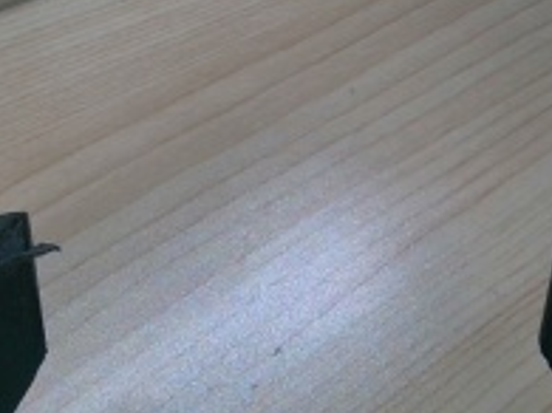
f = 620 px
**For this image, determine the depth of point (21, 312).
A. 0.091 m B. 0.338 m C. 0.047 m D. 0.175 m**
A

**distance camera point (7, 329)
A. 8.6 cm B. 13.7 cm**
A

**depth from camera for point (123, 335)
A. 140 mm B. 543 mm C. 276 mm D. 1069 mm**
A

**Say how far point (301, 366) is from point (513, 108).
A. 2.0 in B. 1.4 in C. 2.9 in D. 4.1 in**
D

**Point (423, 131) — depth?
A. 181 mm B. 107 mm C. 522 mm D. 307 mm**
A

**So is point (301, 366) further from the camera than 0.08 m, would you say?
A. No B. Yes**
B

